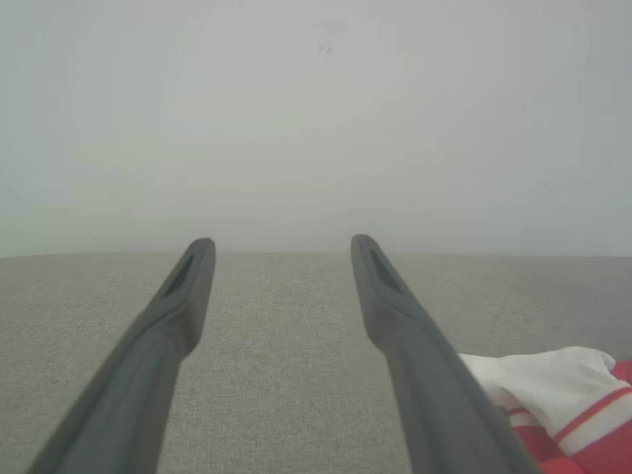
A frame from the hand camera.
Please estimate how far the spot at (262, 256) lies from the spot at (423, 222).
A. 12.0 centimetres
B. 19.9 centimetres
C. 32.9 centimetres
C

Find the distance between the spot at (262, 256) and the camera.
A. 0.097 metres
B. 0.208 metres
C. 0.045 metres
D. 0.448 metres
D

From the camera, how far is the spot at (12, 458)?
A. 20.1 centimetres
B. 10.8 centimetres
A

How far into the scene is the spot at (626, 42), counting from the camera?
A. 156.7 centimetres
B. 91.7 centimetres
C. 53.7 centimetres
C

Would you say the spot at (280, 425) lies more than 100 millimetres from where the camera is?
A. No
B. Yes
B

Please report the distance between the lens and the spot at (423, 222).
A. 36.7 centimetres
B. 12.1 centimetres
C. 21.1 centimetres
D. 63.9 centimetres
D

